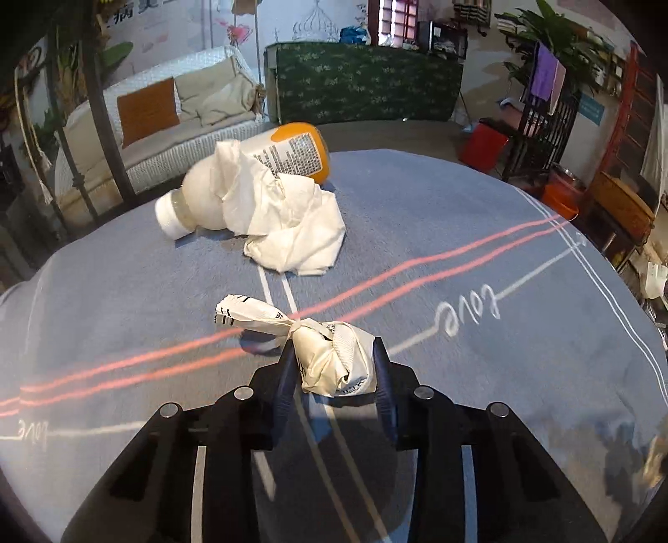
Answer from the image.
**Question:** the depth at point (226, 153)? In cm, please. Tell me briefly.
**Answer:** Close to 11.8 cm.

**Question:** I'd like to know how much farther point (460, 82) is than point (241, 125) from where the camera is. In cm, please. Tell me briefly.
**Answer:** The gap is 99.0 cm.

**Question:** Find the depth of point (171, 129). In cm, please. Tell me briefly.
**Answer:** It's 94.8 cm away.

